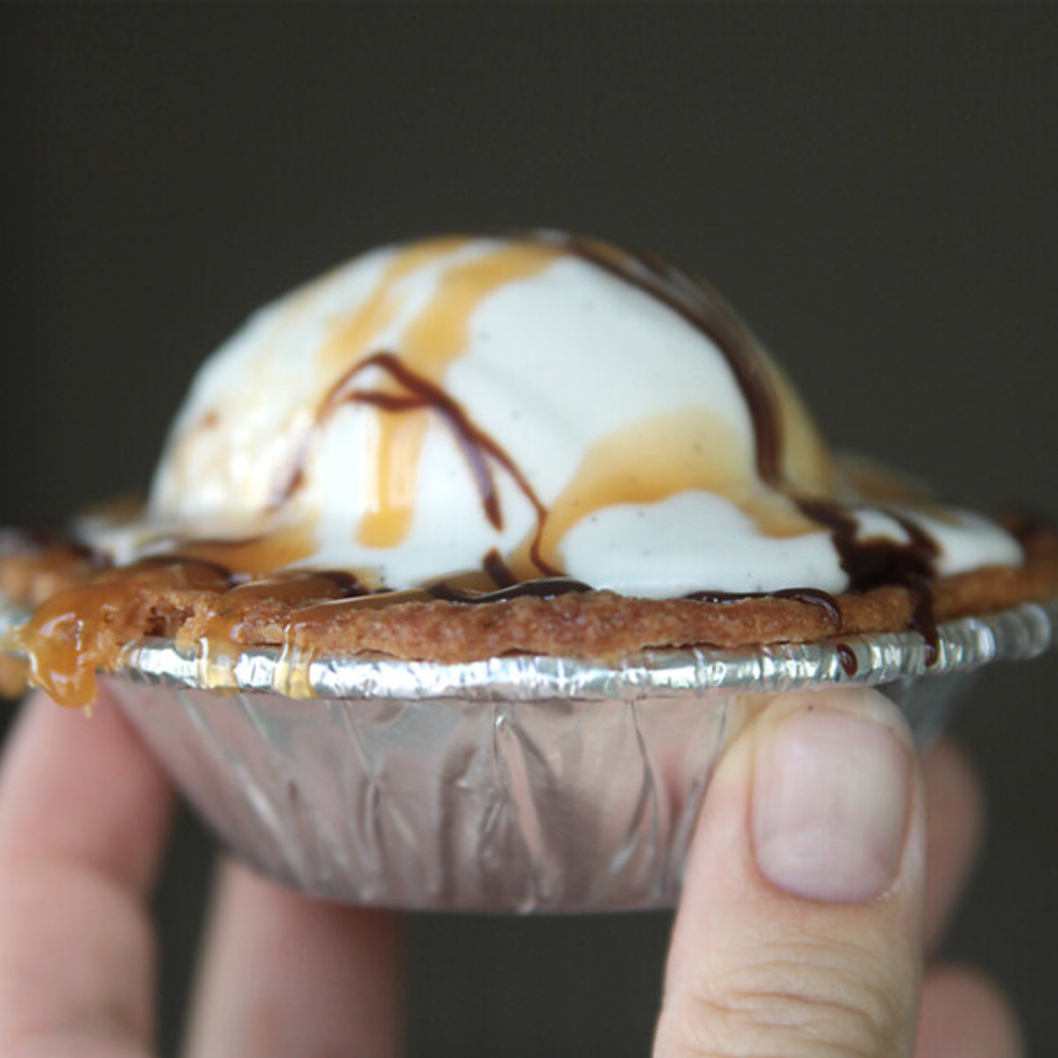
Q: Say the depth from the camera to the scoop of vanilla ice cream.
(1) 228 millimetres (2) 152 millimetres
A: 2
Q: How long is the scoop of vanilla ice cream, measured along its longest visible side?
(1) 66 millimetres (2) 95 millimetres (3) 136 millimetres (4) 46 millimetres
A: 1
